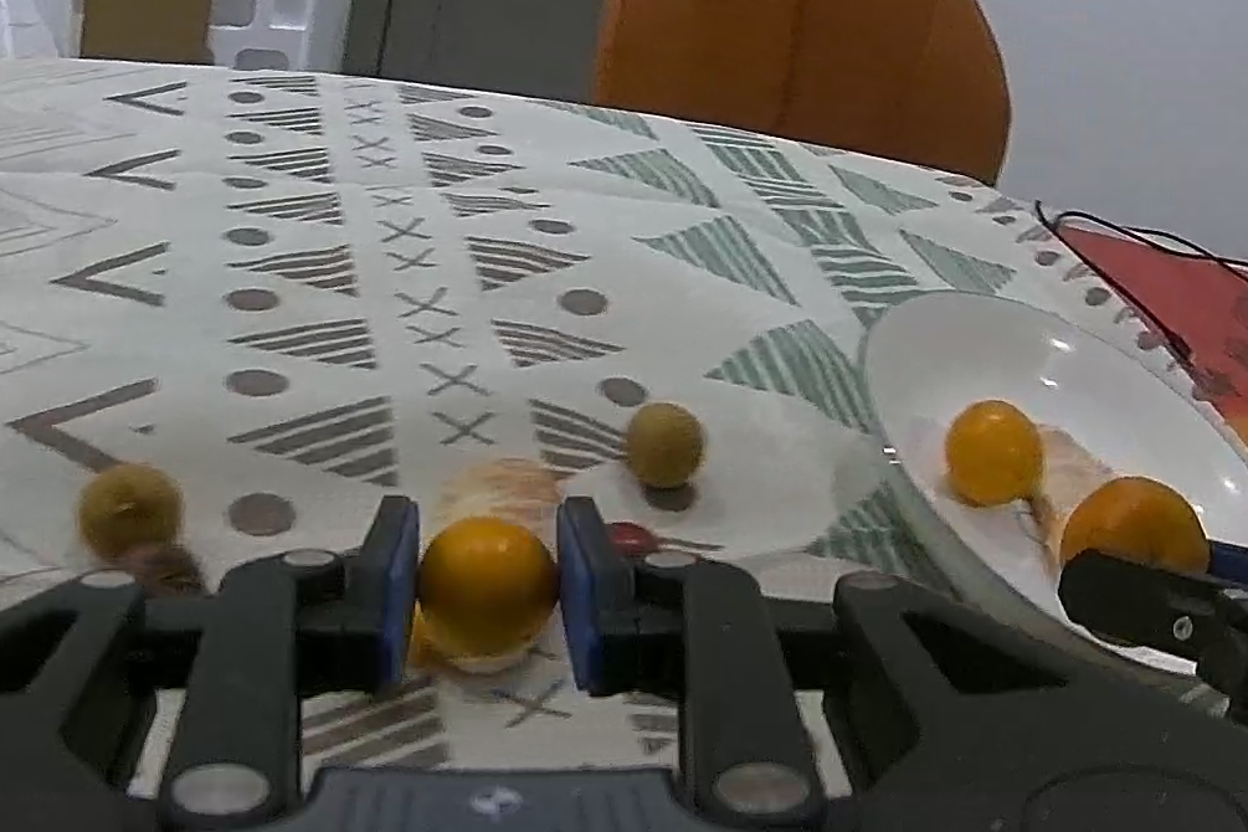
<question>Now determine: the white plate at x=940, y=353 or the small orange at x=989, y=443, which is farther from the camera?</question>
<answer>the white plate</answer>
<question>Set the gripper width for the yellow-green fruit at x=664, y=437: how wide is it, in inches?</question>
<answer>~1.0 inches</answer>
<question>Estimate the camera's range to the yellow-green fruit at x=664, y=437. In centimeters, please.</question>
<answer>~28.1 centimeters</answer>
